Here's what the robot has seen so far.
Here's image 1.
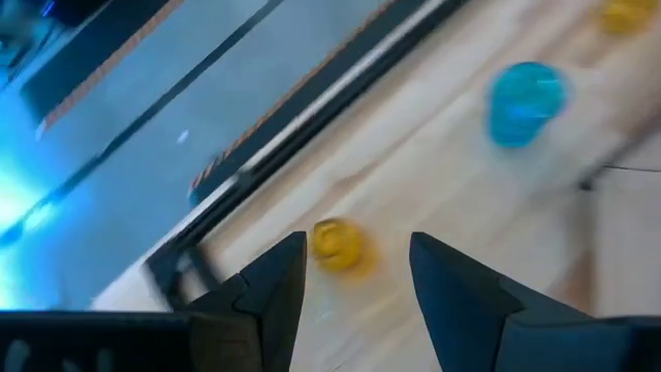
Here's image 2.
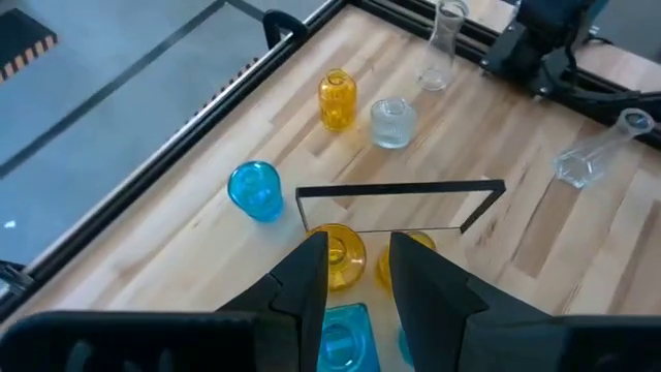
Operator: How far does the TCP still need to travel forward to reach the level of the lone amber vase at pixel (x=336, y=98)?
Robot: Estimated 42.2 cm.
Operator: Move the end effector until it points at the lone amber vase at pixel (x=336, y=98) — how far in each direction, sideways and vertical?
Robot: 0.7 cm left and 1.1 cm up should do it.
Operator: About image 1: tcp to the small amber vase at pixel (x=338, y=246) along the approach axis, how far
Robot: The small amber vase at pixel (x=338, y=246): 18.9 cm.
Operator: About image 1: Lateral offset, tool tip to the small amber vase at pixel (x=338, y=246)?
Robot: Maybe 0.6 cm left.
